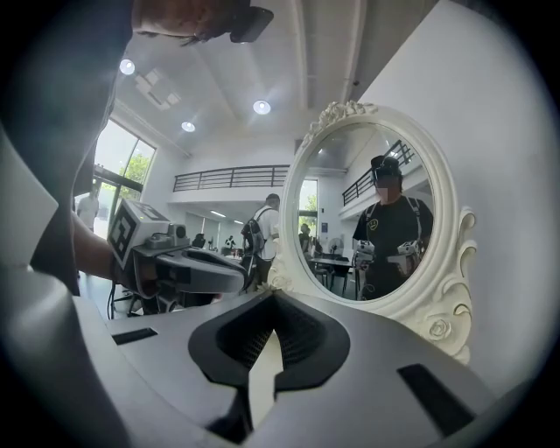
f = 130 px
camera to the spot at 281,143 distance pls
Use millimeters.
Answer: 3873 mm
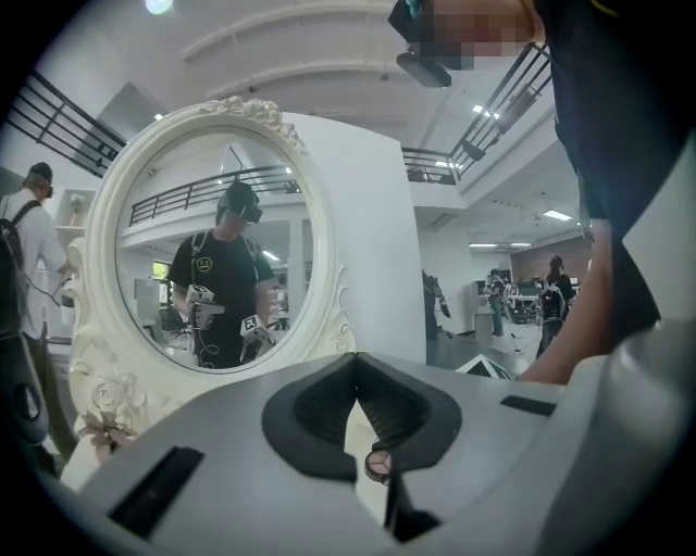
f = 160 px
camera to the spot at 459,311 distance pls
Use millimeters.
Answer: 3797 mm
